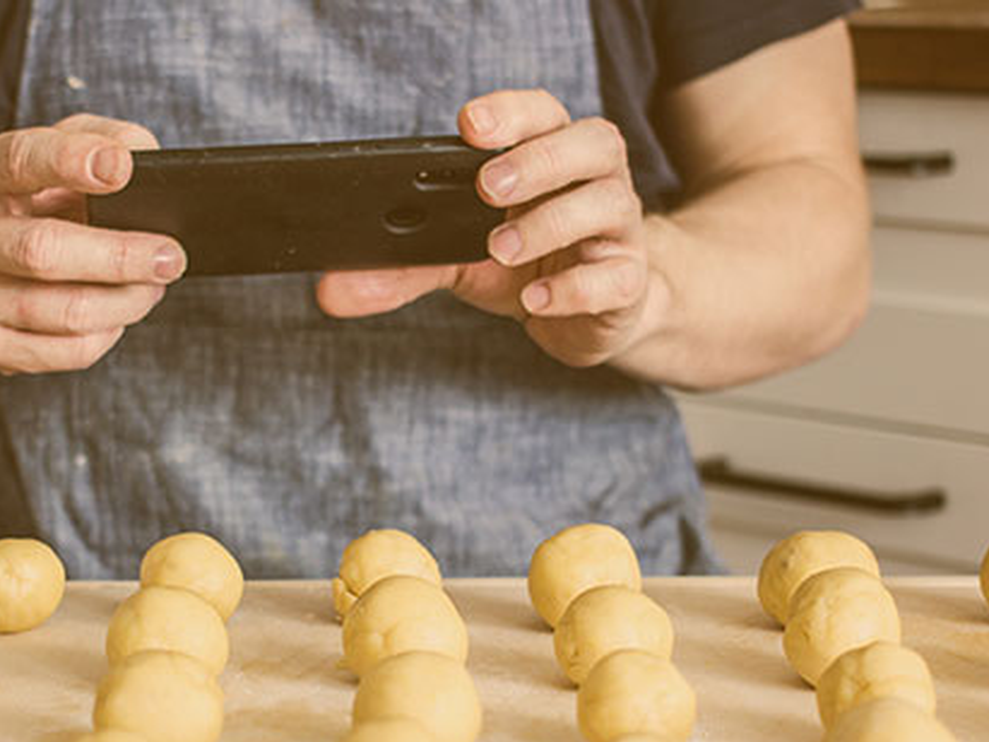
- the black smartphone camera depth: 98 cm.
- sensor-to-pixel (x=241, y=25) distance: 116 cm.
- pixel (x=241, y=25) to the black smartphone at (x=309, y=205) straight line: 20 cm.
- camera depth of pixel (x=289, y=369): 117 cm.
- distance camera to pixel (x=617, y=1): 120 cm.
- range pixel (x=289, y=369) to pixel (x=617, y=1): 22 cm.
